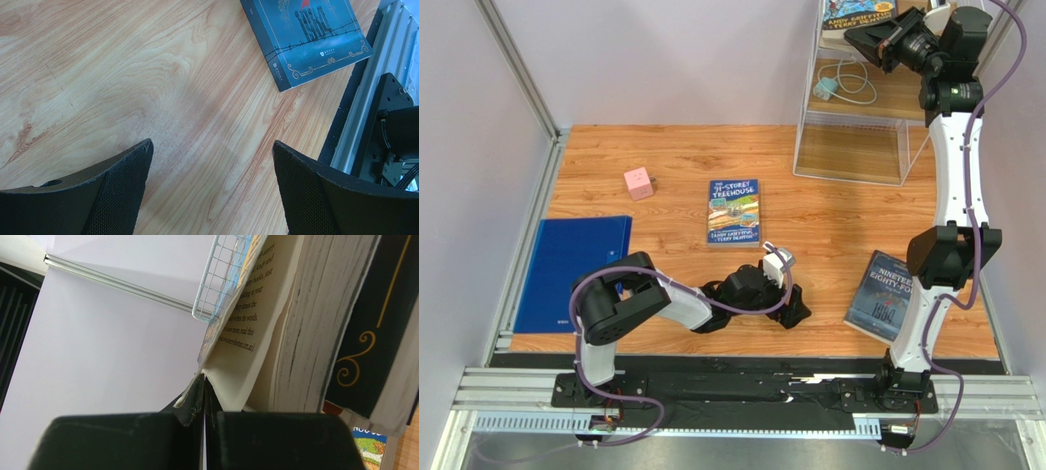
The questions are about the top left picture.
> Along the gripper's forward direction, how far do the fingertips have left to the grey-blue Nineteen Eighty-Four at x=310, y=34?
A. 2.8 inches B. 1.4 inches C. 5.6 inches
C
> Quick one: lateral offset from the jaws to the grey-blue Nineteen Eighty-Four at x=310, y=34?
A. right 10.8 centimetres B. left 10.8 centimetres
A
